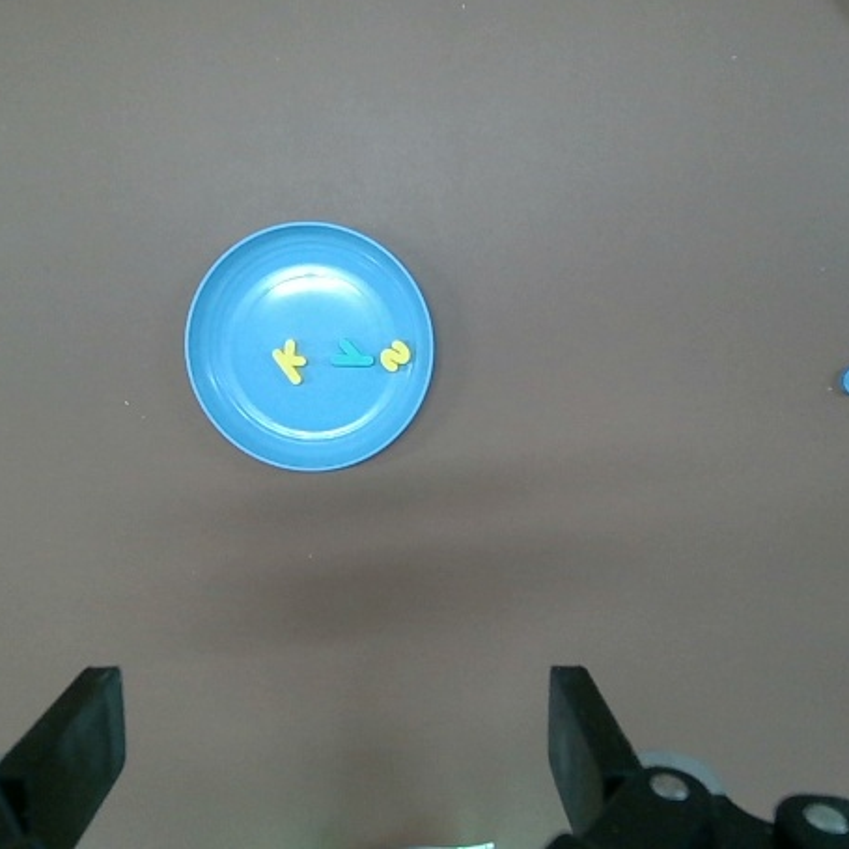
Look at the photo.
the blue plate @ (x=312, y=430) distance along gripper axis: 43.6 cm
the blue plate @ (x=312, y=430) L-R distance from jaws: Left by 5.0 cm
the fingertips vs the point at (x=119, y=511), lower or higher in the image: Lower
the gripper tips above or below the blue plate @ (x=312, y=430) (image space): Below
